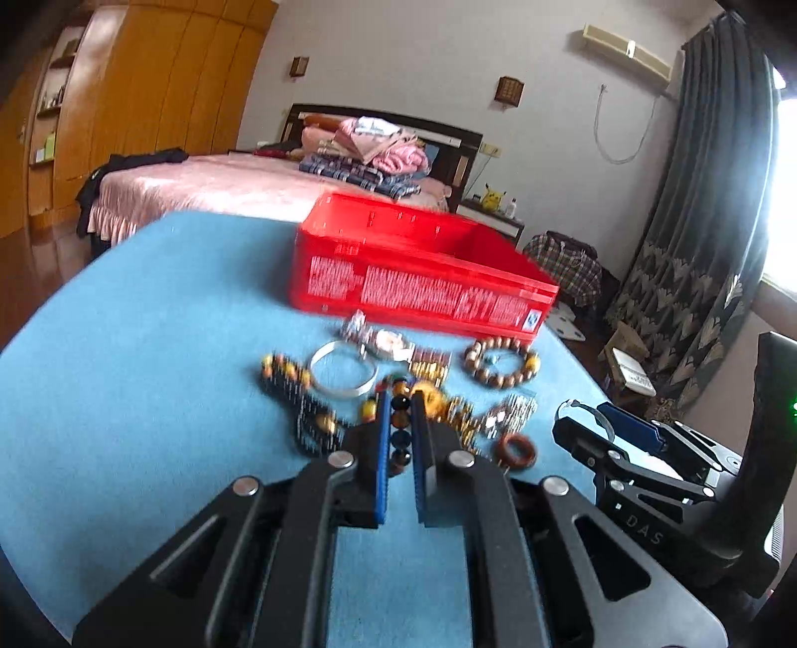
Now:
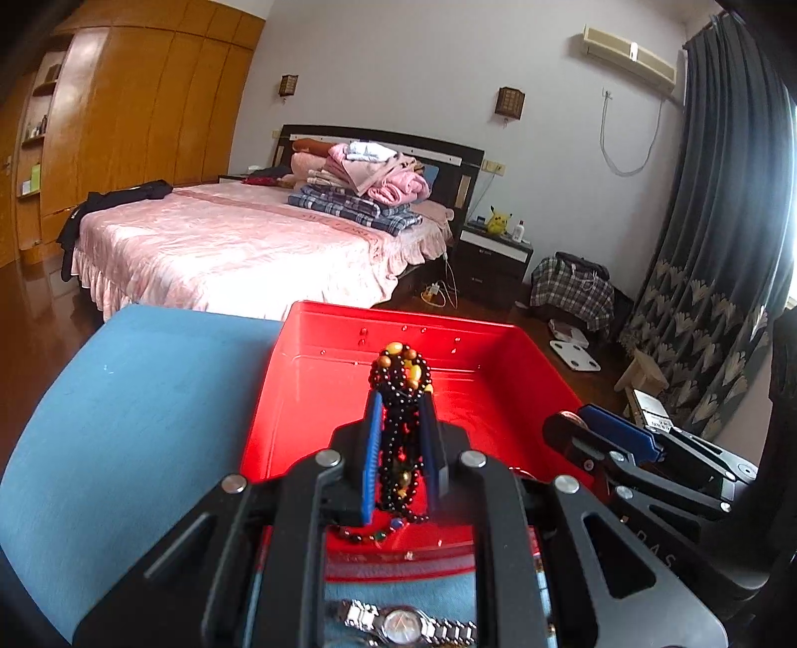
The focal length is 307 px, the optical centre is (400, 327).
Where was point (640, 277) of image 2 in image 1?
[627, 259]
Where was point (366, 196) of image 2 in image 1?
[371, 165]
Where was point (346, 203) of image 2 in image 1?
[352, 171]
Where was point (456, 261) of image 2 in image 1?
hidden
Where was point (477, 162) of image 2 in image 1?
[475, 145]
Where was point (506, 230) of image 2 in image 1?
[500, 206]
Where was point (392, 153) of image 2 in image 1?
[396, 129]
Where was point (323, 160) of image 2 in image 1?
[331, 134]
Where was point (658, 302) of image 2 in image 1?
[643, 281]
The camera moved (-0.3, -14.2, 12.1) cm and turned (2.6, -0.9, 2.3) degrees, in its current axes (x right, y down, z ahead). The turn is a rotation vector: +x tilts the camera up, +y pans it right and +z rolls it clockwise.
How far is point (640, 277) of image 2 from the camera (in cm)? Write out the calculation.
Same point in image 1: (627, 259)
Lens distortion: too large to triangulate
Estimated depth ≈ 183.5 cm
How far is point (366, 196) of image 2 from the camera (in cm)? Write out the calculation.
Same point in image 1: (371, 165)
Lens distortion: too large to triangulate
Estimated depth ≈ 121.3 cm
